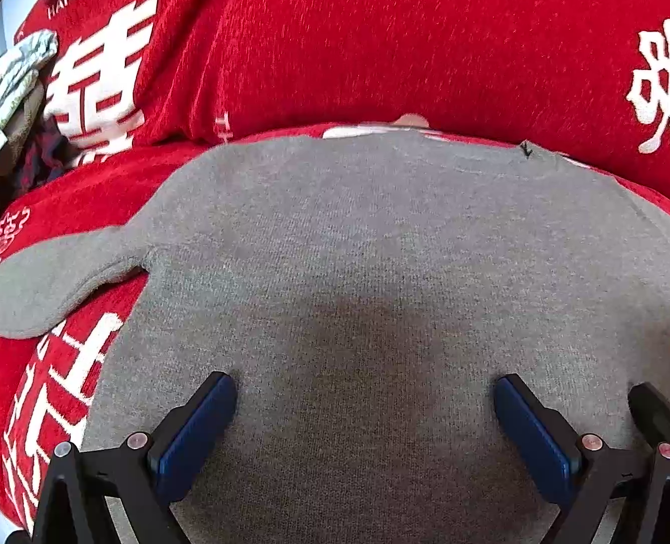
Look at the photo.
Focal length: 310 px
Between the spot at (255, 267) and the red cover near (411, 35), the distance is 263 millimeters.
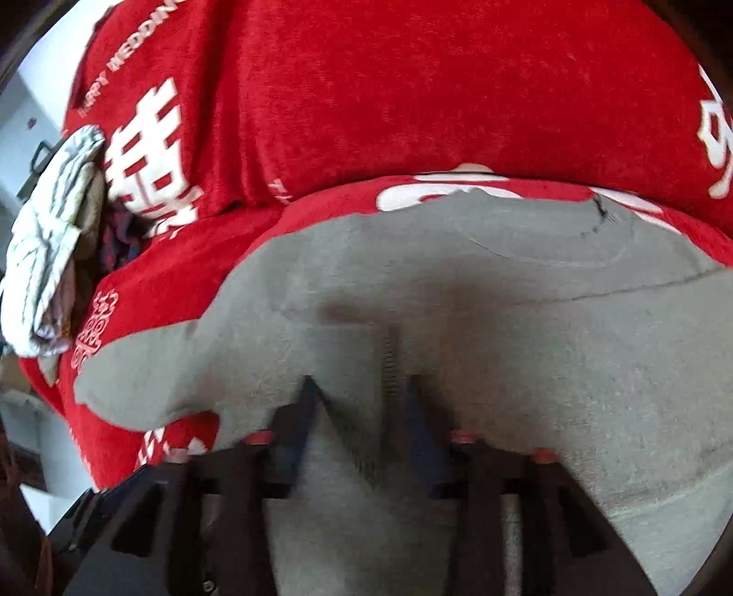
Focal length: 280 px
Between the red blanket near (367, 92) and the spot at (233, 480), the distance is 267 millimeters.
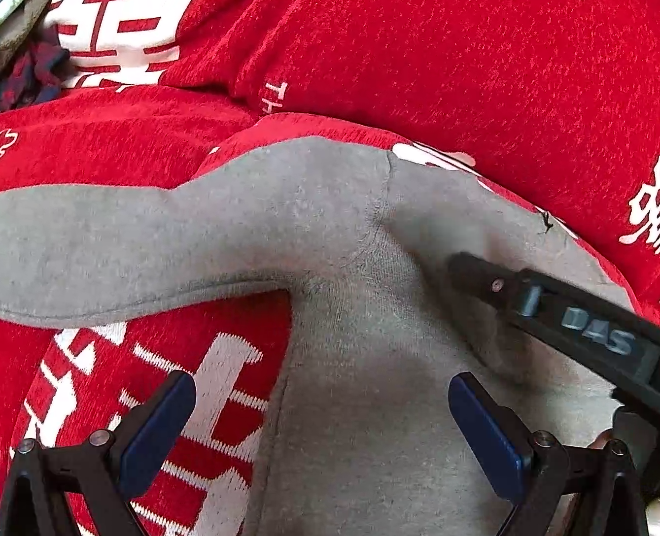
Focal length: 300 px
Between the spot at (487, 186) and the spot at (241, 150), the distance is 281 millimeters.
